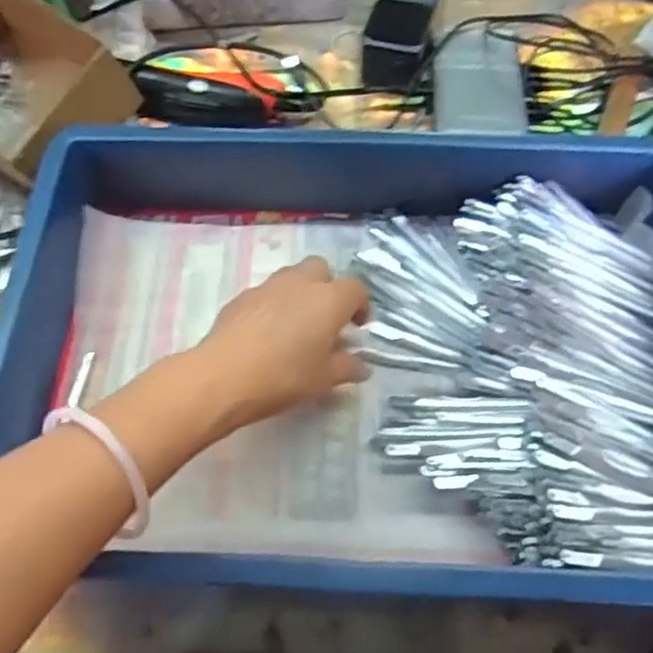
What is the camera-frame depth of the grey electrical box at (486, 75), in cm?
55.8
